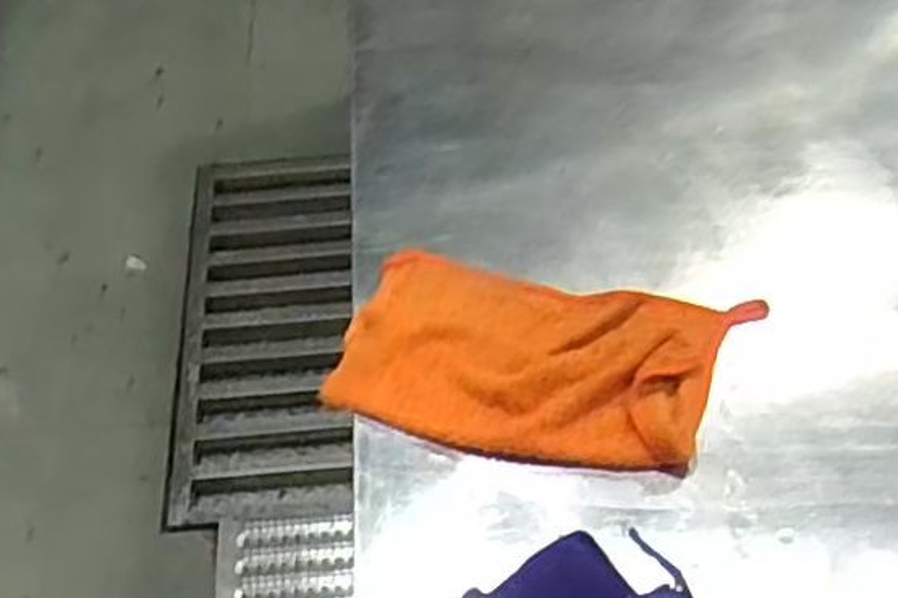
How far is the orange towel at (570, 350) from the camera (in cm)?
69.4
